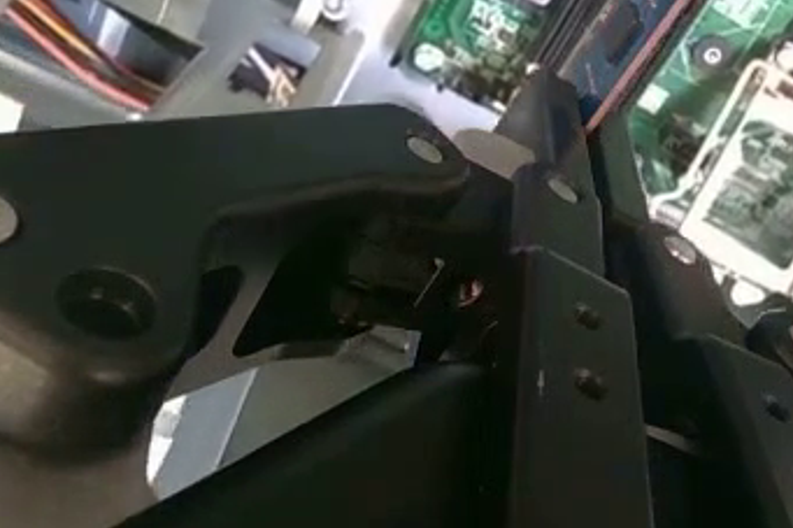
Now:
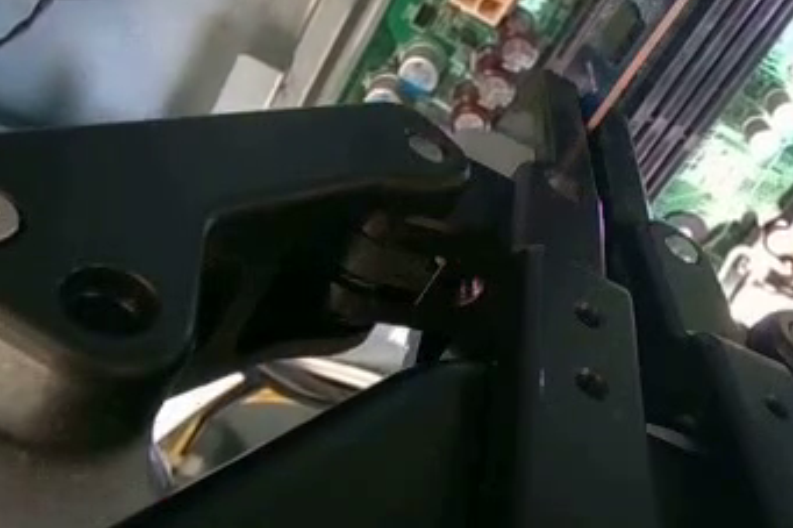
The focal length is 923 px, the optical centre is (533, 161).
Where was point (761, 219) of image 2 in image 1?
[773, 40]
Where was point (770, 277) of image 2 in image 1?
[780, 87]
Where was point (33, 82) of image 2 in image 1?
out of view
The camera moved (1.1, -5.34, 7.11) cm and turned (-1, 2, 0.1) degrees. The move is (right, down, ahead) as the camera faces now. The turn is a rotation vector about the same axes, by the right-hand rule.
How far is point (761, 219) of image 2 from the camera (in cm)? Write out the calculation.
Match in image 1: (773, 40)
Lens distortion: small
Without the rotation = (773, 40) rotated by (1, -2, -0.1) degrees = (739, 24)
Parallax in y = 24 - 219 = -195 px
Pixels from centre = 24 - 161 = -137 px
Depth = (focal length * move down - pixels from centre * move ahead) / parallax = (923 * (-5.34) - (-137) * 7.11) / (-195) = (-4928.82 - (-974.07)) / (-195) = -3954.75 / (-195) = 20.3 cm
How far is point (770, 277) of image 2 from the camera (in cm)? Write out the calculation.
Match in image 1: (780, 87)
Lens distortion: small
Without the rotation = (780, 87) rotated by (1, -2, -0.1) degrees = (746, 71)
Parallax in y = 71 - 277 = -206 px
Pixels from centre = 71 - 161 = -90 px
Depth = (focal length * move down - pixels from centre * move ahead) / parallax = (923 * (-5.34) - (-90) * 7.11) / (-206) = (-4928.82 - (-639.9)) / (-206) = -4288.92 / (-206) = 20.8 cm
